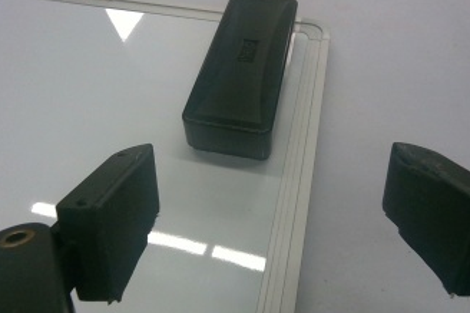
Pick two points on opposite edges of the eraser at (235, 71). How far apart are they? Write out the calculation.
Physical size ≈ 4.9 cm
Edge pixels: (203, 66), (281, 80)
Apparent size = sqrt((281 - 203)^2 + (80 - 66)^2) = 79 px
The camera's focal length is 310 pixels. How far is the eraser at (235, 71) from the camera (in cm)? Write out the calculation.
Depth = focal length * physical size / apparent size = 310 * 4.9 / 79 = 19.2 cm
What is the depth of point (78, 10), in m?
0.274
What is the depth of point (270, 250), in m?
0.164
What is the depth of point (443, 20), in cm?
27.9
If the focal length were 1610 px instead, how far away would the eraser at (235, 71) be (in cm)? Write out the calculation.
Depth = focal length * physical size / apparent size = 1610 * 4.9 / 79 = 99.9 cm
